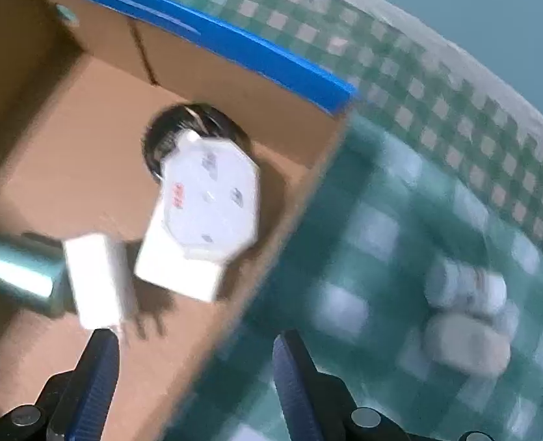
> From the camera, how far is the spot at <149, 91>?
~262 millimeters
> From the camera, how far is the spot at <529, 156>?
~664 millimeters
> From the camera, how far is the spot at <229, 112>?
~244 millimeters
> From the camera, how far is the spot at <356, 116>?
~275 millimeters
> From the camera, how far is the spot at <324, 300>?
~253 millimeters
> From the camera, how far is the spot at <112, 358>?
~100 millimeters
